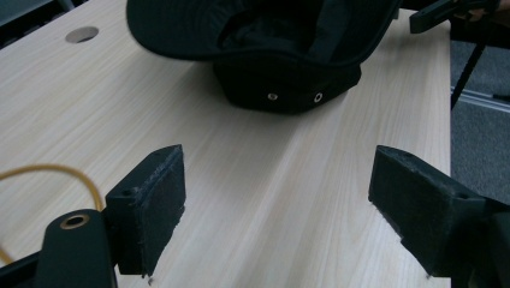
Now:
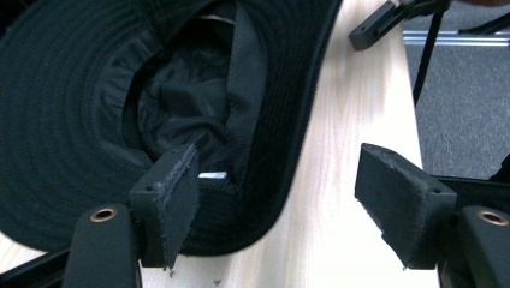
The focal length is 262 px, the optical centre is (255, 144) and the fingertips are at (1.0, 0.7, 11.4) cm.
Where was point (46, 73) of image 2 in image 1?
out of view
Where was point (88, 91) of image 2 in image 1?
[200, 13]
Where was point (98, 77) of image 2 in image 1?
[207, 7]
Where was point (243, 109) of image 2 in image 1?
[326, 38]
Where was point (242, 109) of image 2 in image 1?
[325, 38]
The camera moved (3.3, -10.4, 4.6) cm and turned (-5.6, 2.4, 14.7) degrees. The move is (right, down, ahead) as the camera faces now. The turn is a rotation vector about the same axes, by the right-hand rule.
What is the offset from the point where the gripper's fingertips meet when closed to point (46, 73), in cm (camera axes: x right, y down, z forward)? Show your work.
Same point in image 1: out of view, so can't triangulate
Depth by eye ≈ 20.2 cm
Right of the camera ≈ -16.3 cm
Down from the camera ≈ -5.5 cm
From the fingertips = (right, down, depth) − fingertips = (-16.3, -5.5, 20.2) − (1.0, 0.7, 11.4) = (-17.3, -6.2, 8.8) cm
Between the fingers? no
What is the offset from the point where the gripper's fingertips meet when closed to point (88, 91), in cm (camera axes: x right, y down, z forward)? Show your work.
Same point in image 1: (200, 13)
Lens distortion: small
With the camera's turn undone = (200, 13) rotated by (5.6, -2.4, -14.7) degrees = (148, -1)
Shift in y = -1 − 91 = -92 px
Pixels from centre = -1 − 144 = -145 px
Depth = (focal length × move down − pixels from centre × move ahead) / shift = (262 × (-10.4) − (-145) × 4.6) / (-92) = (-2724.8 − (-667)) / (-92) = -2057.8 / (-92) = 22.4 cm
Right of the camera = (x − centre x) × depth / focal length = (88 − 255) × 22.4 / 262 = -14.3 cm
Down from the camera = (y − centre y) × depth / focal length = (91 − 144) × 22.4 / 262 = -4.5 cm
From the fingertips = (right, down, depth) − fingertips = (-14.3, -4.5, 22.4) − (1.0, 0.7, 11.4) = (-15.3, -5.2, 11.0) cm
Between the fingers? no
